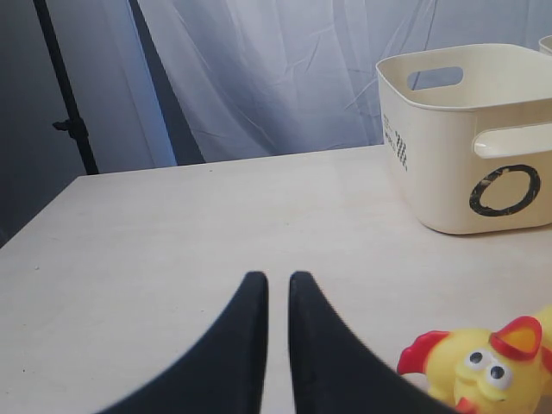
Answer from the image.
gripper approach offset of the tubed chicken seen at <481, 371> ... 8 cm
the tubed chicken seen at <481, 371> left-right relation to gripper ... right
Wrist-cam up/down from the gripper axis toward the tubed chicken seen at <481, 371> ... down
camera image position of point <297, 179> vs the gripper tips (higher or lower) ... higher
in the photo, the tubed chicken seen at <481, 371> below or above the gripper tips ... below
